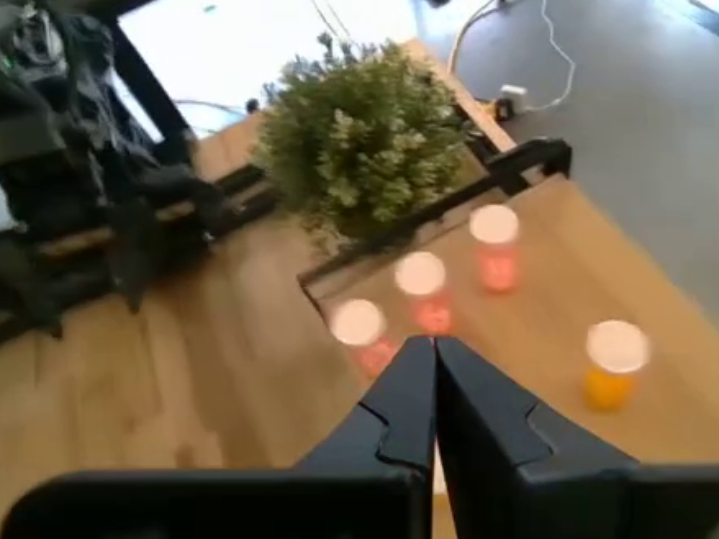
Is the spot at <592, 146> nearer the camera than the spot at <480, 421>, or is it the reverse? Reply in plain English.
The spot at <480, 421> is closer.
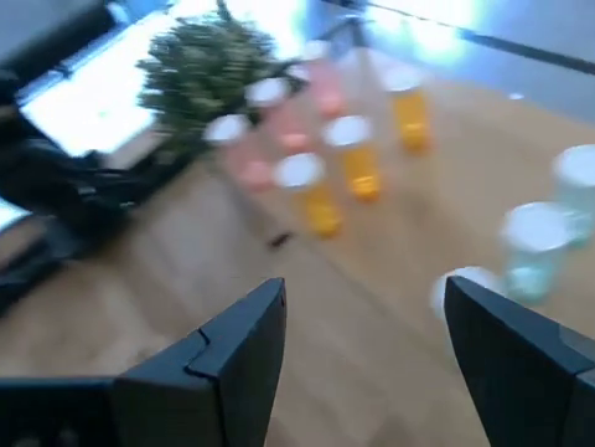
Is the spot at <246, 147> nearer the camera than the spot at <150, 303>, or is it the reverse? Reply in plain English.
The spot at <246, 147> is closer.
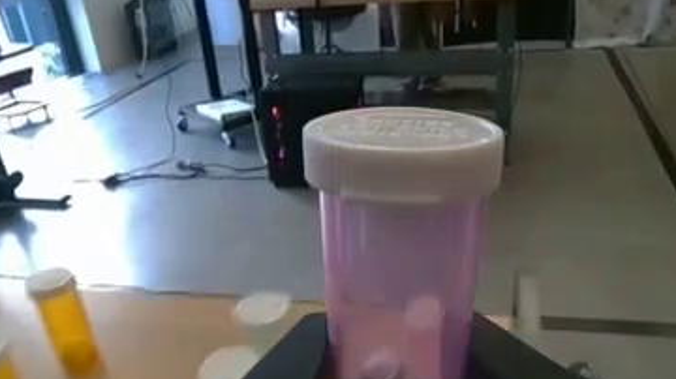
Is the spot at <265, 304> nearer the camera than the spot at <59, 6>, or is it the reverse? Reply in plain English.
The spot at <265, 304> is closer.
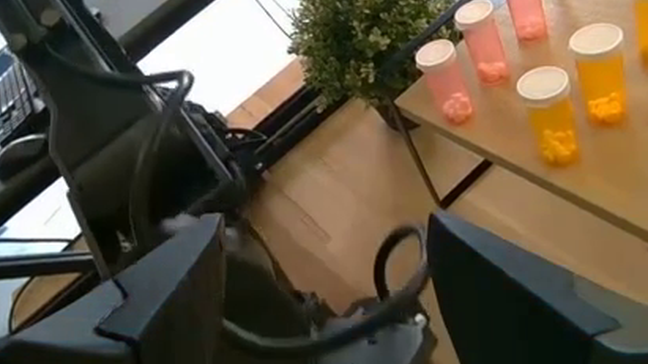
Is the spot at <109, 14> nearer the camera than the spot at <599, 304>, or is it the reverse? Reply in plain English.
The spot at <599, 304> is closer.
